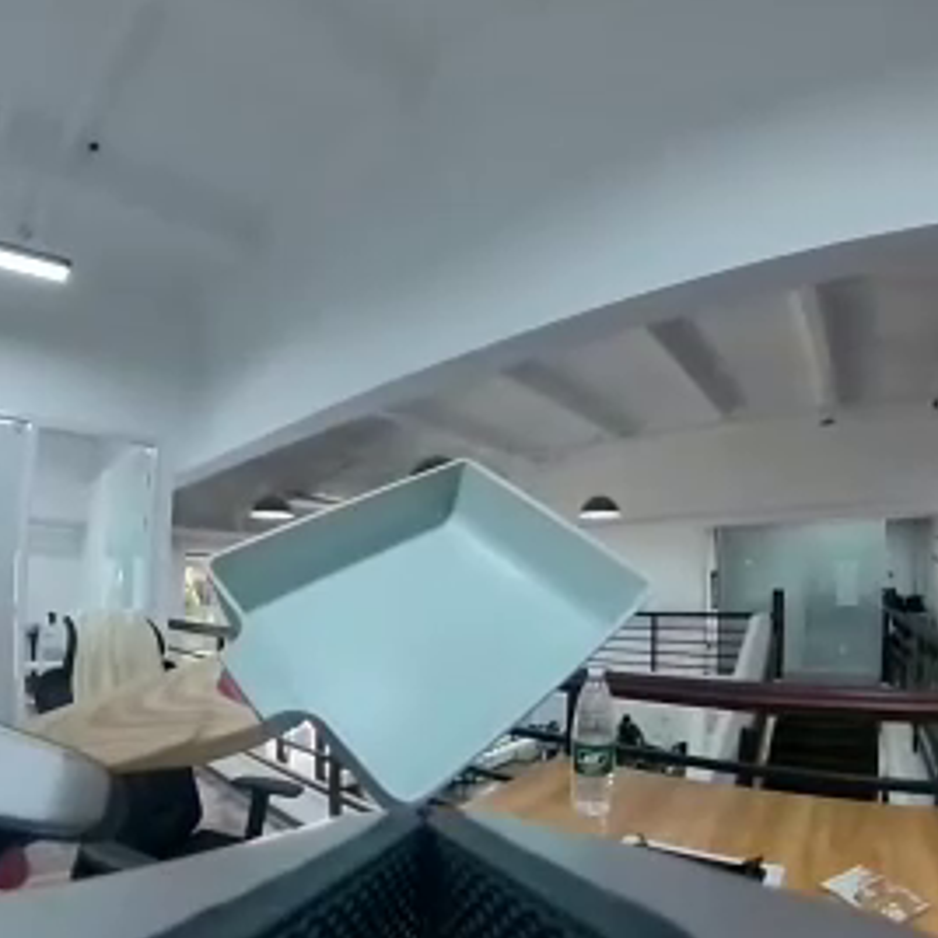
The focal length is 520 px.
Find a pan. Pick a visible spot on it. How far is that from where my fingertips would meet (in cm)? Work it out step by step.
Where the fingertips would meet: pixel (406, 789), depth: about 10.7 cm
Pan: pixel (421, 610), depth: about 29.8 cm
Forward = object depth - fingertip depth = 29.8 - 10.7 = 19.1 cm
Right of the fingertips: about -0.3 cm
Down from the fingertips: about -1.4 cm
Straight-line distance = sqrt(forward^2 + right^2 + down^2) = sqrt(19.1^2 + (-0.3)^2 + (-1.4)^2) = 19.2 cm
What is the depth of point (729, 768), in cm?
126.5
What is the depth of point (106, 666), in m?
1.288
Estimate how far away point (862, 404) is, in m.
5.080
